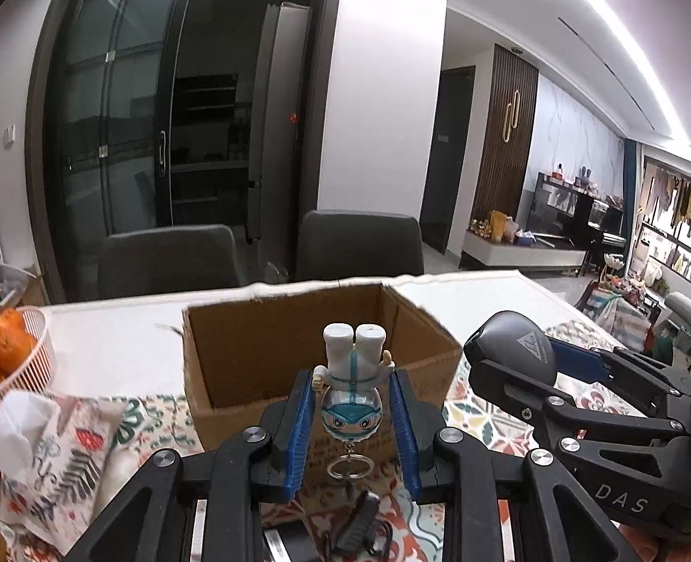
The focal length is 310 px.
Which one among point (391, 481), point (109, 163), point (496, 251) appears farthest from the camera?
point (496, 251)

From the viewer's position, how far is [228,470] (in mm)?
59

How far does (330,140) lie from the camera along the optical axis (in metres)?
1.319

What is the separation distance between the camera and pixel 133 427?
28.3cm

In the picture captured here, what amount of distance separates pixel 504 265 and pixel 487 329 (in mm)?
2815

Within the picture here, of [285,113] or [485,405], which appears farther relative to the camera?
[285,113]

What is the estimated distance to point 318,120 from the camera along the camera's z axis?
1256 mm

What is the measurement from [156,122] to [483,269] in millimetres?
2729

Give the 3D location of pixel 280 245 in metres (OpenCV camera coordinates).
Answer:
(-0.372, -0.202, 1.716)

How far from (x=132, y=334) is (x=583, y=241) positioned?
14.541ft

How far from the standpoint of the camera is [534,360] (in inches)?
5.11

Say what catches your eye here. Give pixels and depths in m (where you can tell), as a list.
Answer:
- open cardboard box [301, 341]: 0.344 m
- tissue pack [52, 441]

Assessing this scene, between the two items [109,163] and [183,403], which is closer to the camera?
[183,403]

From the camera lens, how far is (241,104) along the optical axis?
2.751 m

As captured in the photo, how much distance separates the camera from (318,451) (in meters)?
0.225

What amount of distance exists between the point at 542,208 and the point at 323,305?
3475 mm

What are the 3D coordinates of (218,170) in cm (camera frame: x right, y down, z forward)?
(-131.5, -116.5, 284.8)

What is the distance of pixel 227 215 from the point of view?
305.9cm
